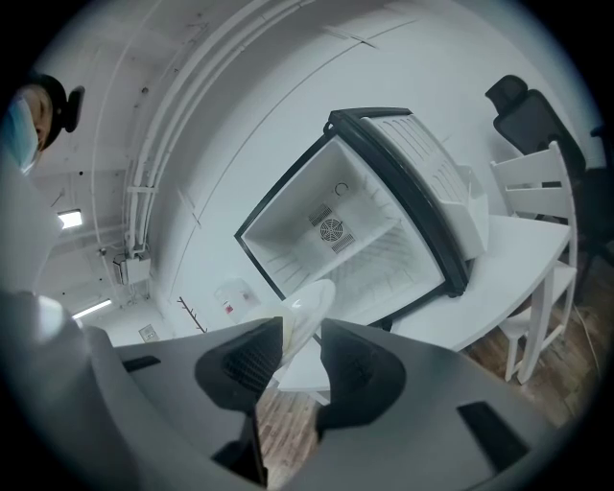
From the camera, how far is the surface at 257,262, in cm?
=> 41.8 cm
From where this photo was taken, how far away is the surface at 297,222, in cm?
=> 56.9 cm
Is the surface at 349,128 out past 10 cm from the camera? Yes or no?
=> yes
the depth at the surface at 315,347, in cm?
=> 48.0 cm
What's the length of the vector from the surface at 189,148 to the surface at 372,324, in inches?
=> 90.9 in
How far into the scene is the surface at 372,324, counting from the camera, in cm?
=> 33.6 cm
